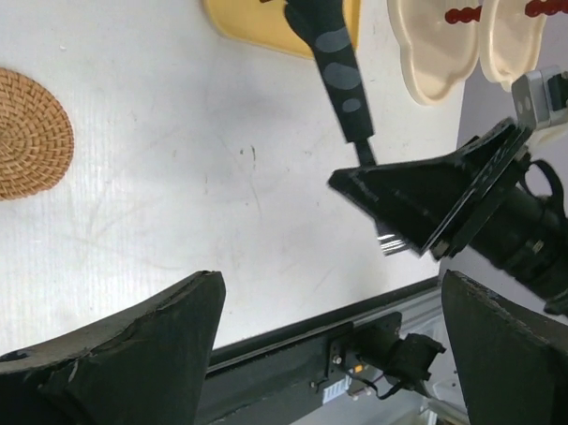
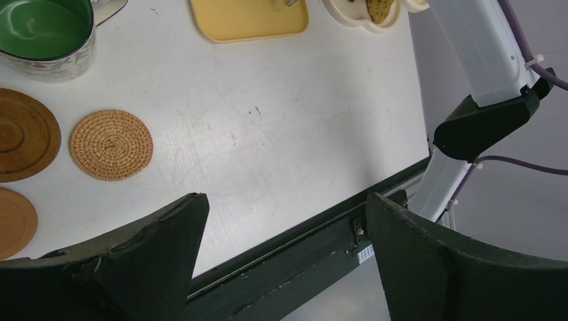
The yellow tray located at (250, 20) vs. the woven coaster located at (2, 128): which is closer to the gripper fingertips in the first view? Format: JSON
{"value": "woven coaster"}
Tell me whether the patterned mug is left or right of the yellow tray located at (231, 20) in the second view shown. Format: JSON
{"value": "left"}
